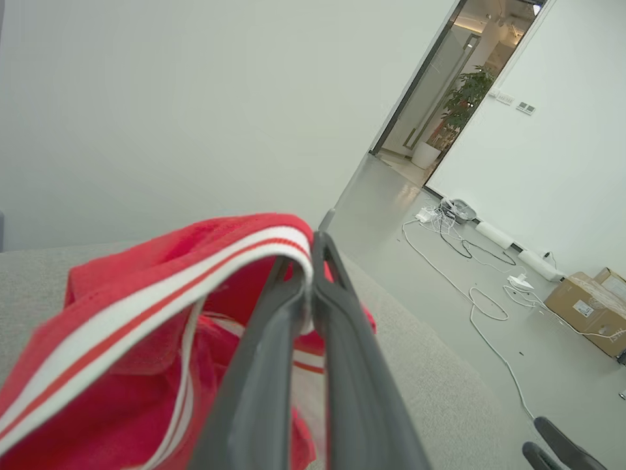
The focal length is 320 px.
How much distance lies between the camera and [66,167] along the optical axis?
0.501 m

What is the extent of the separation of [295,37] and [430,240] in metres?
1.962

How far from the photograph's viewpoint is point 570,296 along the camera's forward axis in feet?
7.258

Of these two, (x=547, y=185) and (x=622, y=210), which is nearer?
(x=622, y=210)

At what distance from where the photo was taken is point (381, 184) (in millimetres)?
3144

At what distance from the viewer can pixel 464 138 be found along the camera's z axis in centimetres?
356.4

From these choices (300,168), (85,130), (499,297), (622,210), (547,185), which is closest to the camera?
(85,130)

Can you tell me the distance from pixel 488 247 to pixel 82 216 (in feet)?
9.989

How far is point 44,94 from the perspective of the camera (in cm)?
42.1

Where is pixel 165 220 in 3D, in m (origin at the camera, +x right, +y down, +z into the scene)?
(-0.334, -0.033, 0.704)

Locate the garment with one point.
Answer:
(127, 339)

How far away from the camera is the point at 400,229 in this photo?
2.264 metres

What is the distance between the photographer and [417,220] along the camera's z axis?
2.582 m

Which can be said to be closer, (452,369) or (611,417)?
(452,369)

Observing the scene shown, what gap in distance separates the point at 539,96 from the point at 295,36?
11.267 ft

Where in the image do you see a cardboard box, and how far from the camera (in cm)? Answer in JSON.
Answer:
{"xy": [593, 309], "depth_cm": 211.2}

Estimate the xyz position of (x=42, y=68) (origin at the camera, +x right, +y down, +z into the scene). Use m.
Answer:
(-0.373, -0.230, 0.402)

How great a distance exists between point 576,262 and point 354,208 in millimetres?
2169

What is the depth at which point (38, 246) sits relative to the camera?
0.543m
